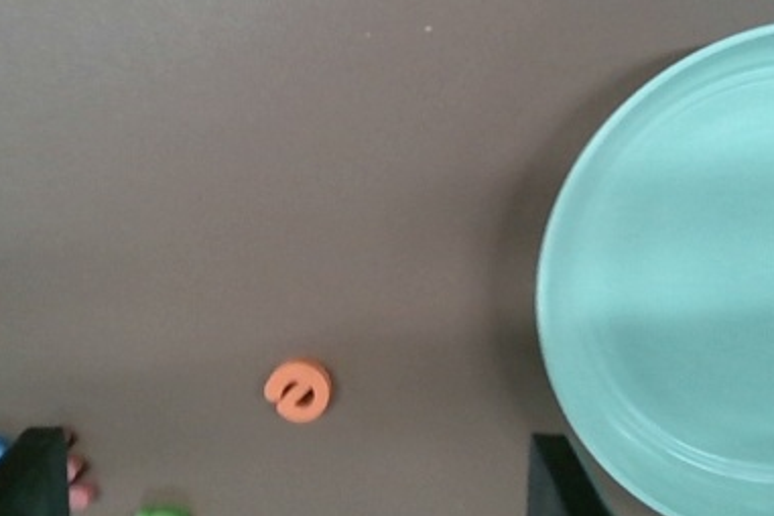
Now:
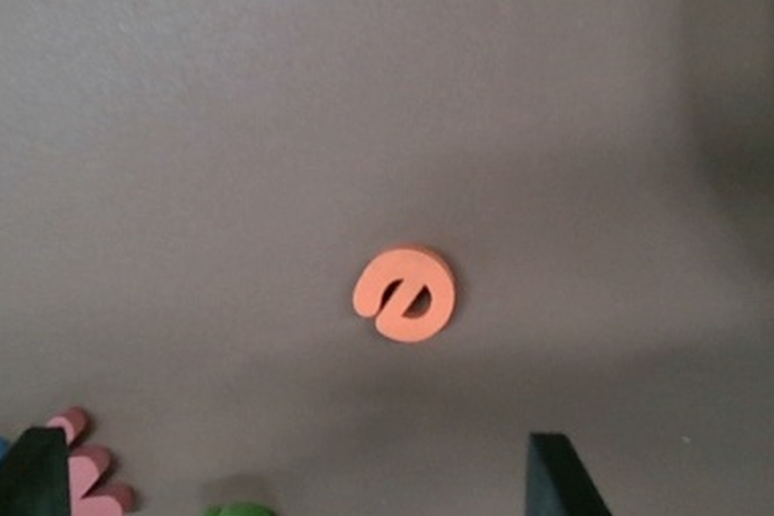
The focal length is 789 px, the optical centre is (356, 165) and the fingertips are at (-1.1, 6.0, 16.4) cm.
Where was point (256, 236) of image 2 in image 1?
[206, 335]
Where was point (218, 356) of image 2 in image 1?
[168, 407]
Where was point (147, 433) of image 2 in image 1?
[111, 449]
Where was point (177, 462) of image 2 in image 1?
[130, 471]
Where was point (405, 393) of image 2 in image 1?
[289, 453]
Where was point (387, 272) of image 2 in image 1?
[288, 375]
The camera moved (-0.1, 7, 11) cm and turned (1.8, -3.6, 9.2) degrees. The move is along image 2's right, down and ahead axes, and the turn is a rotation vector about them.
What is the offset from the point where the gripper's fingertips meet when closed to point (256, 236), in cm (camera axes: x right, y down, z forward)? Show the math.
Same point in image 1: (206, 335)
Lens distortion: small
Without the rotation = (206, 335) rotated by (-1.8, 3.6, -9.2) degrees = (287, 377)
Disparity in y = 377 - 236 = 141 px
Pixels from centre = 377 - 165 = 212 px
Depth = (focal length * move down - pixels from centre * move ahead) / disparity = (789 * 7 - 212 * 11) / 141 = (5523 - 2332) / 141 = 3191 / 141 = 22.6 cm
Right of the camera = (x - centre x) * depth / focal length = (256 - 356) * 22.6 / 789 = -2.9 cm
Down from the camera = (y - centre y) * depth / focal length = (236 - 165) * 22.6 / 789 = 2.0 cm
Offset = (right, down, depth) - fingertips = (-2.9, 2.0, 22.6) - (-1.1, 6.0, 16.4) = (-1.8, -4.0, 6.2) cm
Would closing now pinch that exact spot? no
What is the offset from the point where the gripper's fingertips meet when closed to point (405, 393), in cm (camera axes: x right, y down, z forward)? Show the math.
Same point in image 1: (289, 453)
Lens distortion: small
Without the rotation = (289, 453) rotated by (-1.8, 3.6, -9.2) degrees = (387, 484)
Disparity in y = 484 - 393 = 91 px
Pixels from centre = 484 - 165 = 319 px
Depth = (focal length * move down - pixels from centre * move ahead) / disparity = (789 * 7 - 319 * 11) / 91 = (5523 - 3509) / 91 = 2014 / 91 = 22.1 cm
Right of the camera = (x - centre x) * depth / focal length = (405 - 356) * 22.1 / 789 = 1.4 cm
Down from the camera = (y - centre y) * depth / focal length = (393 - 165) * 22.1 / 789 = 6.4 cm
Offset = (right, down, depth) - fingertips = (1.4, 6.4, 22.1) - (-1.1, 6.0, 16.4) = (2.5, 0.4, 5.7) cm
Would closing now pinch that exact spot? no
